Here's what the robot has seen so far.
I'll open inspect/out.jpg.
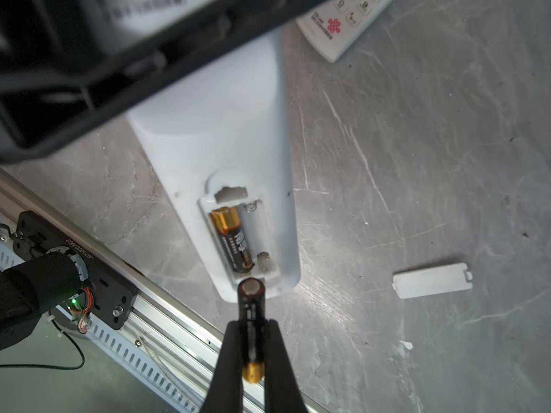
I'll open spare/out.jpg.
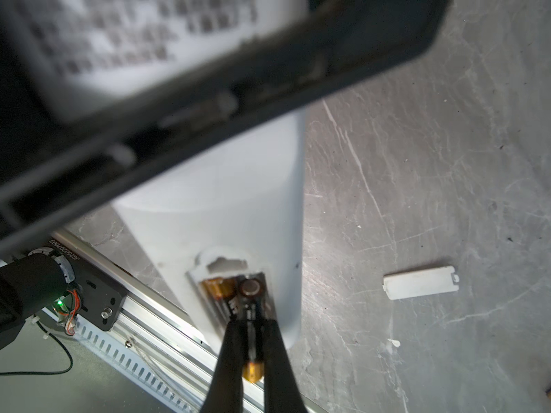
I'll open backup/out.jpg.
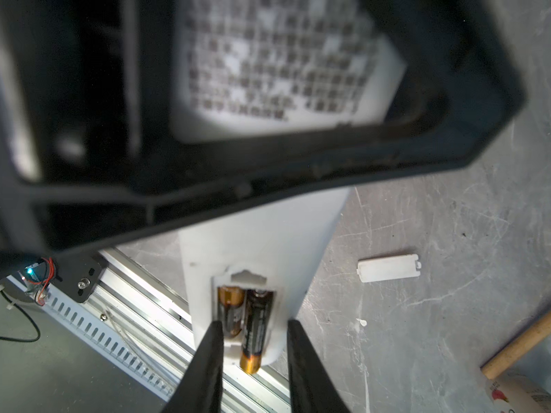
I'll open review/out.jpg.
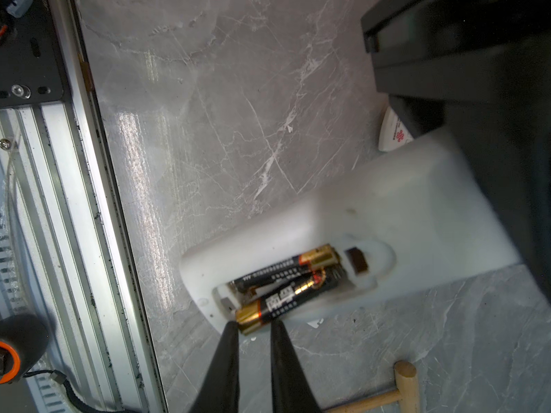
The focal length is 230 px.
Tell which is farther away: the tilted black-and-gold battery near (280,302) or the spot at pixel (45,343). the spot at pixel (45,343)
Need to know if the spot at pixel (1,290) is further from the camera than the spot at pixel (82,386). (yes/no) no
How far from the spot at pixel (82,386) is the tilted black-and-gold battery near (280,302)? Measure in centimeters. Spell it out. thirty-four centimetres
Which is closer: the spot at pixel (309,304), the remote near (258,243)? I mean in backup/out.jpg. the remote near (258,243)
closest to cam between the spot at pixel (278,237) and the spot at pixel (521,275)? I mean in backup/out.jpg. the spot at pixel (278,237)
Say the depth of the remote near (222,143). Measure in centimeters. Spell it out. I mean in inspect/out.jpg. seven centimetres
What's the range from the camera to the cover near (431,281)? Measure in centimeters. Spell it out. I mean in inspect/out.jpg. twenty-three centimetres
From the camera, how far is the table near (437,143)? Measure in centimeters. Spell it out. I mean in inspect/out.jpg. twenty-one centimetres
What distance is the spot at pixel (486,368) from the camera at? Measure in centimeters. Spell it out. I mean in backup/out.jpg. twenty-nine centimetres
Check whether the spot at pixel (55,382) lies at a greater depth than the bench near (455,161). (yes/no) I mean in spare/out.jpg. yes
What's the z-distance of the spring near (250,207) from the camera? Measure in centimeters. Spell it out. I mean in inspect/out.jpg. nine centimetres
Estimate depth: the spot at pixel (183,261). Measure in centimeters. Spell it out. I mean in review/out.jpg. nine centimetres
